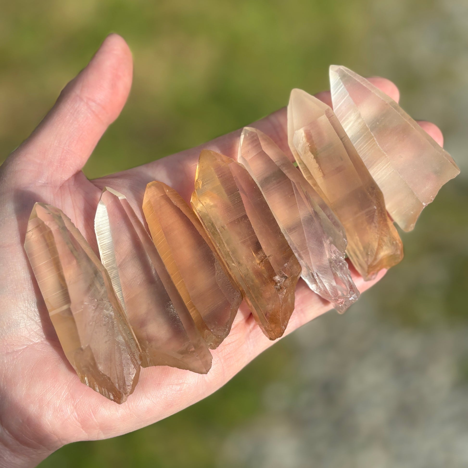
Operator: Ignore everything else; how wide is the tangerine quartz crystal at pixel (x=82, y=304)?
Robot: About 2.4 centimeters, judging by the image.
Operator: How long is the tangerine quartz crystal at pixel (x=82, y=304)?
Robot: Maybe 7.6 centimeters.
